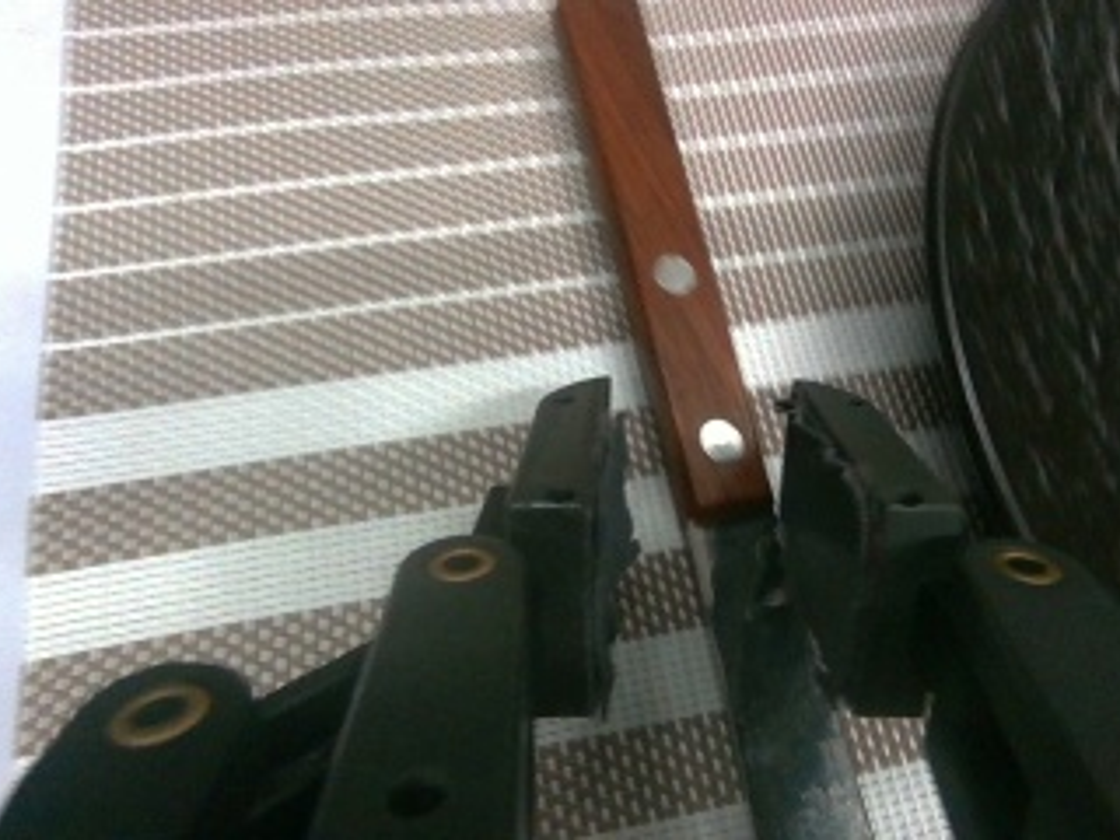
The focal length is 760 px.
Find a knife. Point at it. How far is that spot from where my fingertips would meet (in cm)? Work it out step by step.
Where the fingertips would meet: pixel (695, 471), depth ≈ 11.4 cm
Knife: pixel (684, 330), depth ≈ 11.2 cm
Forward = object depth - fingertip depth = 11.2 - 11.4 = -0.2 cm
Right of the fingertips ≈ -0.2 cm
Down from the fingertips ≈ -2.1 cm
Distance = √(forward² + right² + down²) = √((-0.2)² + (-0.2)² + (-2.1)²) = 2.1 cm
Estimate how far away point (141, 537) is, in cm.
10.4
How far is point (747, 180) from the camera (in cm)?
13.6
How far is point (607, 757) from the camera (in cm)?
9.8
